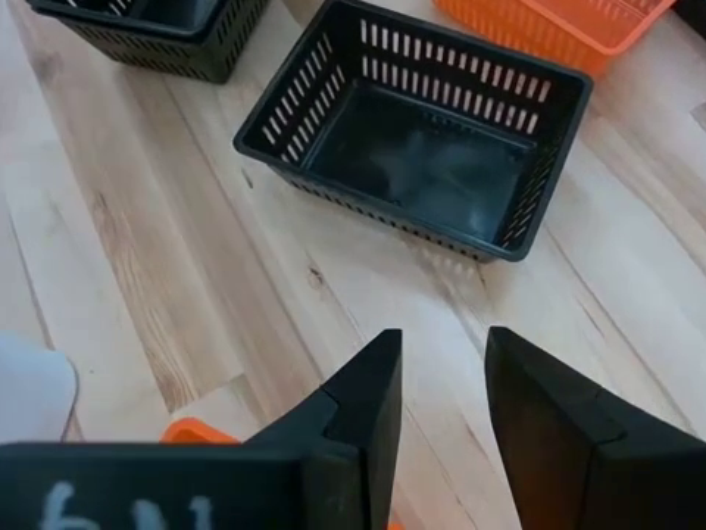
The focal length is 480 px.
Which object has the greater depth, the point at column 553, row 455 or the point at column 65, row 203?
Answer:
The point at column 65, row 203
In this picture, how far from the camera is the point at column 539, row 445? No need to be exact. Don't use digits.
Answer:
Seven centimetres
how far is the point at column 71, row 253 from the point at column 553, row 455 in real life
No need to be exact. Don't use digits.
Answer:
Thirty-one centimetres
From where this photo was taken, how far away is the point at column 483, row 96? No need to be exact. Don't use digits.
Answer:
Twenty-eight centimetres
